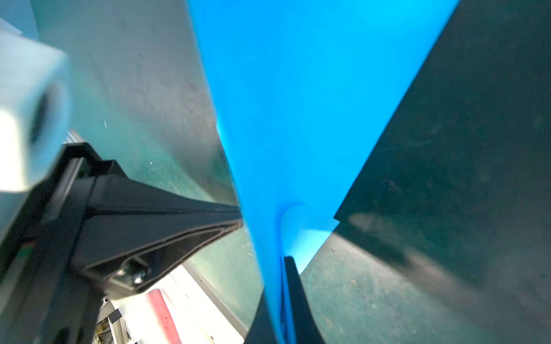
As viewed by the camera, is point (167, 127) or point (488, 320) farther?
point (167, 127)

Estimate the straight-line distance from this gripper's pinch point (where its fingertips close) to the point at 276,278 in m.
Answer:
0.018

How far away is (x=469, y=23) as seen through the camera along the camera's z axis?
6.3 cm

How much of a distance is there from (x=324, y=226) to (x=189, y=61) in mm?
146

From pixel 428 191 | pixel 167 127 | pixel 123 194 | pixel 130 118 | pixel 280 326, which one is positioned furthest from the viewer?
pixel 130 118

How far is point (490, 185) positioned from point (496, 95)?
0.030 m

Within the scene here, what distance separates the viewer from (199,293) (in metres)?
0.240

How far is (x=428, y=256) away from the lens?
0.285ft

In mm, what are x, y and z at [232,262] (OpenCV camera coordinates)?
(-42, 90, 181)

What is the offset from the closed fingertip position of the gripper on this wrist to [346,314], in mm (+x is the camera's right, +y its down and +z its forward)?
(44, 41, 26)

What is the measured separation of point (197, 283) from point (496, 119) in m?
0.290

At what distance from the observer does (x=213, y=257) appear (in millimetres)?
200

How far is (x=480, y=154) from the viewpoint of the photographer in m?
0.069

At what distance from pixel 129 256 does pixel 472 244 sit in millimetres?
154

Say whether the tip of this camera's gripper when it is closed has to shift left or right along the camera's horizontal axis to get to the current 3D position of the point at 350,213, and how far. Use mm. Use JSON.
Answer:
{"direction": "right", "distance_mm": 40}

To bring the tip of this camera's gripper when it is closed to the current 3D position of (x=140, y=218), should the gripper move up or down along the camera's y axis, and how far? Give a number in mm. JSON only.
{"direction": "up", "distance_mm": 22}

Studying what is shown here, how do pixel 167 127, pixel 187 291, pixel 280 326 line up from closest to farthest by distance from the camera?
pixel 280 326, pixel 167 127, pixel 187 291

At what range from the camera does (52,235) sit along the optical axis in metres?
0.084

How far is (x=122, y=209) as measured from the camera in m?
0.097

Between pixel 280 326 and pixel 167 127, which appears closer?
pixel 280 326

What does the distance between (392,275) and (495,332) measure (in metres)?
0.038

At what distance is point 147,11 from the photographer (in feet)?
0.528

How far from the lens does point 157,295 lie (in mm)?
299

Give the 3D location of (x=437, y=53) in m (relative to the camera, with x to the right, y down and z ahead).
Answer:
(0.058, -0.036, 0.069)

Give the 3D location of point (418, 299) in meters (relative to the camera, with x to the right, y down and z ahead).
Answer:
(0.068, 0.064, 0.094)

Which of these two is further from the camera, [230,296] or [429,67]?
[230,296]

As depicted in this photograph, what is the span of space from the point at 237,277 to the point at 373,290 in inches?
4.90
